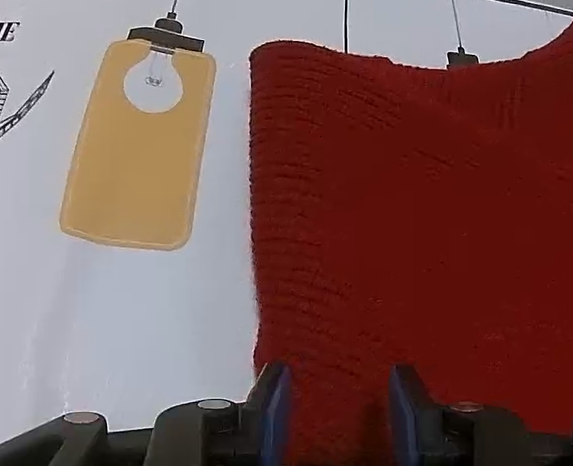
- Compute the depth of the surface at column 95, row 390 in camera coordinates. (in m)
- It's about 0.216 metres away.
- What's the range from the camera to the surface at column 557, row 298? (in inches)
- Maybe 8.0 inches.
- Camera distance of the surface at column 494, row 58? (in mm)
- Depth: 313 millimetres.
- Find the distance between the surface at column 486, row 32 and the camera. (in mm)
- The depth is 322 millimetres.
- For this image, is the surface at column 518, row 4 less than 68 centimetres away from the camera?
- yes
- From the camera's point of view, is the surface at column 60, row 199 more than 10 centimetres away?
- yes
